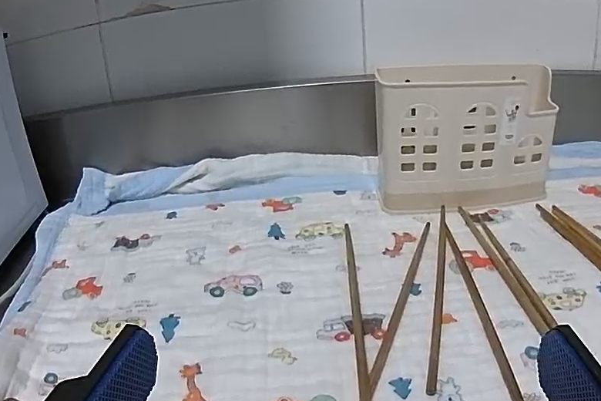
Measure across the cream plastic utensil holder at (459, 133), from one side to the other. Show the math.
Actual span ≈ 15.3 cm
Edge pixels: (466, 65), (470, 205)
Apparent span = sqrt((470 - 466)^2 + (205 - 65)^2) = 140 px
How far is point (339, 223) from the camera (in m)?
0.494
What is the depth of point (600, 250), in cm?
41.3
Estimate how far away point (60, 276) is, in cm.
41.9
